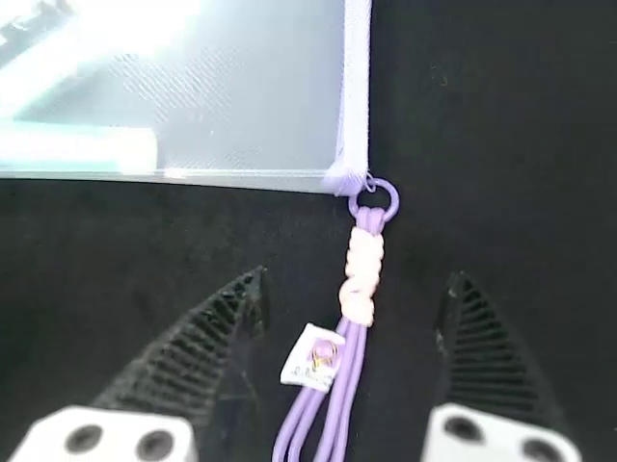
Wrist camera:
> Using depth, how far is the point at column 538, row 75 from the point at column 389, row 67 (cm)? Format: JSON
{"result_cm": 7.3}
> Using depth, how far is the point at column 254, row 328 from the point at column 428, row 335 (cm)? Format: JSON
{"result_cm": 12.6}
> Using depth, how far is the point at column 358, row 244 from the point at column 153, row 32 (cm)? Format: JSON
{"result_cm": 13.8}
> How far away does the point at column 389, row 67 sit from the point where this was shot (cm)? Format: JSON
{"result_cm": 21.2}
